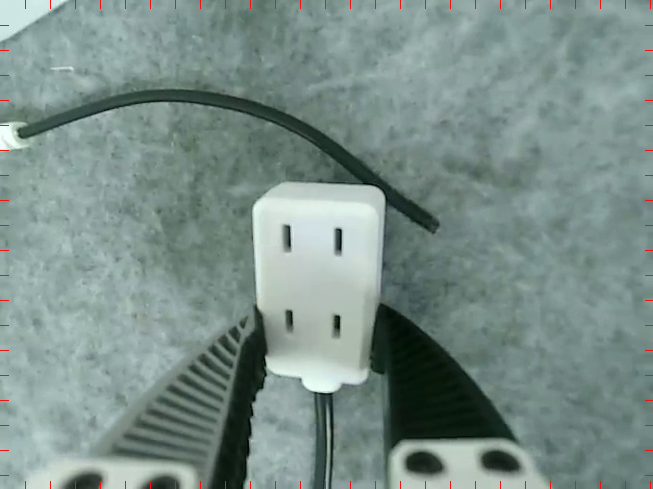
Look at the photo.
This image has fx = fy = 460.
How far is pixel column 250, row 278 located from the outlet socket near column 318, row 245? Approx. 3.4 centimeters.
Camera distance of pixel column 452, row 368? Approx. 9.6 centimeters.
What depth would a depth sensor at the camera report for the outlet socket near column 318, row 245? Approx. 10.4 centimeters.
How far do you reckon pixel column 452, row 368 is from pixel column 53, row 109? Approx. 12.3 centimeters.
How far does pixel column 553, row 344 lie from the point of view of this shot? Approx. 12.0 centimeters.
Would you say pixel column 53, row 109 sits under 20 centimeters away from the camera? Yes.
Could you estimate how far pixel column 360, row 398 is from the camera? Approx. 13.2 centimeters.
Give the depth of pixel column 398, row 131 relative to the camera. Approx. 11.4 centimeters.
